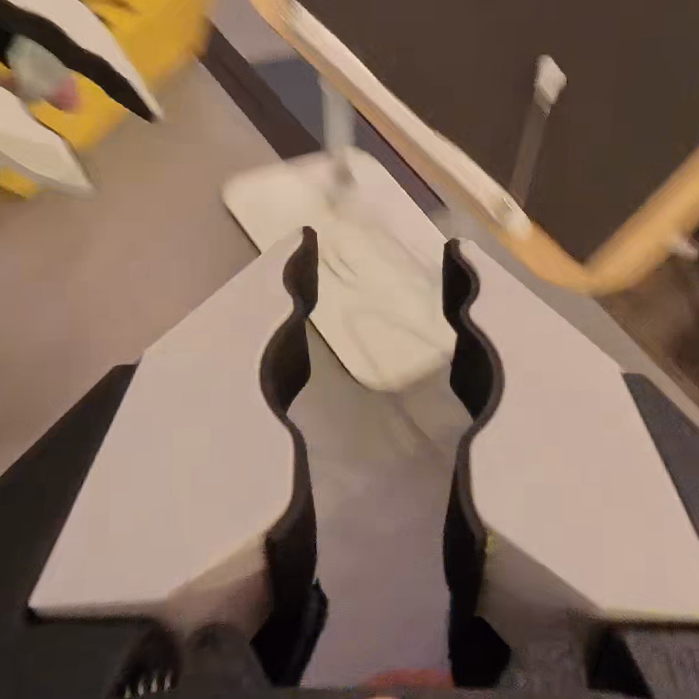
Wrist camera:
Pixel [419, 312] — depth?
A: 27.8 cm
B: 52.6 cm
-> B
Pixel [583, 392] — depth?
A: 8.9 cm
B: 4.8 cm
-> A
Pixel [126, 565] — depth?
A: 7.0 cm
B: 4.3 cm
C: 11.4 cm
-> A
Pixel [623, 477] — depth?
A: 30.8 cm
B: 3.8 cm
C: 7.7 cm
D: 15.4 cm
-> C
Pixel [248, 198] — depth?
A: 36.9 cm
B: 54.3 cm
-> B
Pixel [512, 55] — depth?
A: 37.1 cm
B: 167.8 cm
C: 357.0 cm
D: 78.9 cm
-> A
